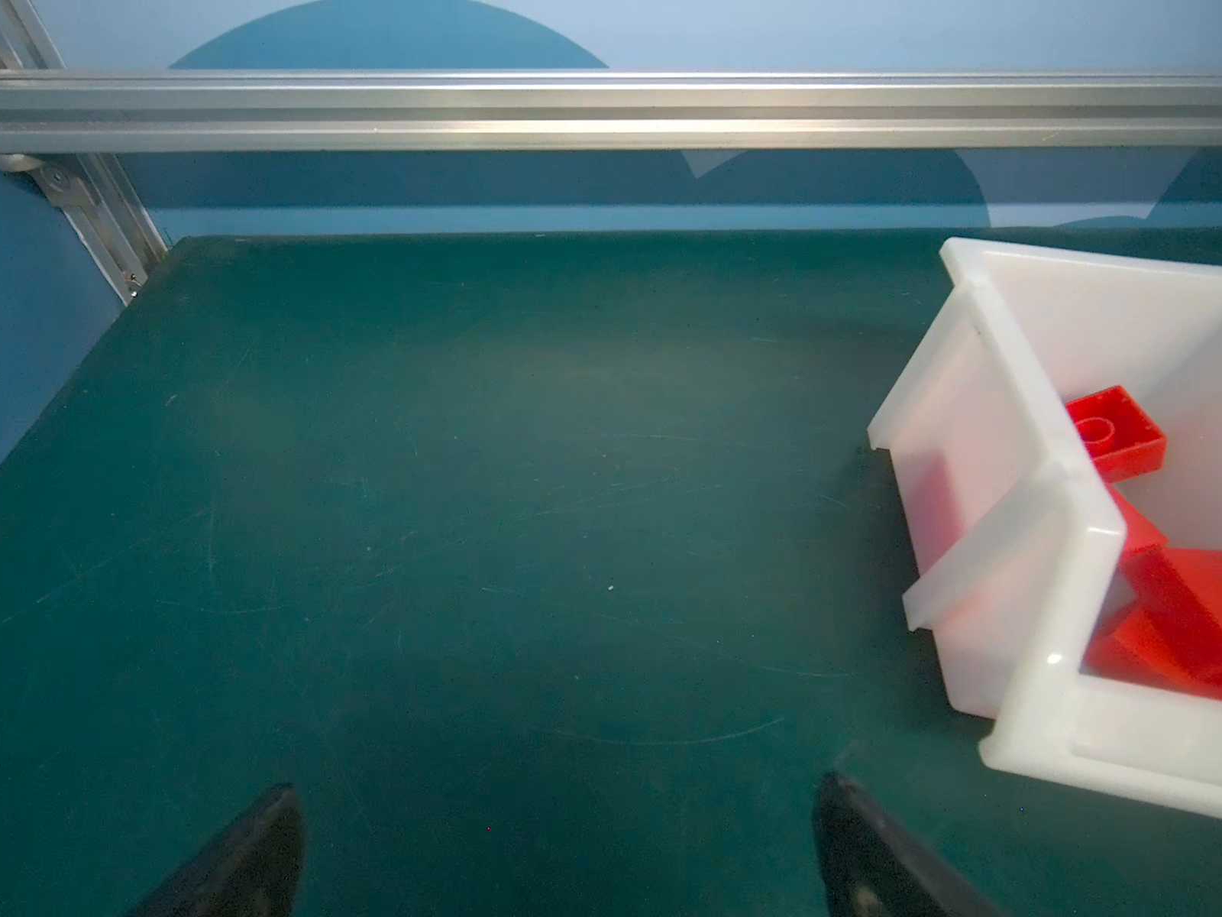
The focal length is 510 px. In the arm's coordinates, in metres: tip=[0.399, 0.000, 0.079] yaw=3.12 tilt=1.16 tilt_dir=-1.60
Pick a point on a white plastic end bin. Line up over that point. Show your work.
White plastic end bin: pixel (1055, 326)
Where the gripper would land: (556, 828)
Error right in the image ≈ 0.209 m
Error up in the image ≈ 0.159 m
Image right, in the arm's axes = (cos(yaw), sin(yaw)) = (cos(3.12), sin(3.12)) = (-1.000, 0.022)
Image up, in the arm's axes = (-sin(yaw), cos(yaw)) = (-0.022, -1.000)
Move = error right × image right + error up × image up = 0.209 × (-1.000, 0.022) + 0.159 × (-0.022, -1.000) = (-0.212, -0.154) m
New position = tip + move = (0.399, 0.000) + (-0.212, -0.154) = (0.187, -0.154) m
Distance to move = √((-0.212)² + (-0.154)²) = 0.262 m
Lined up before moving (within 0.02 m)? 0.262 ≥ 0.02, so no
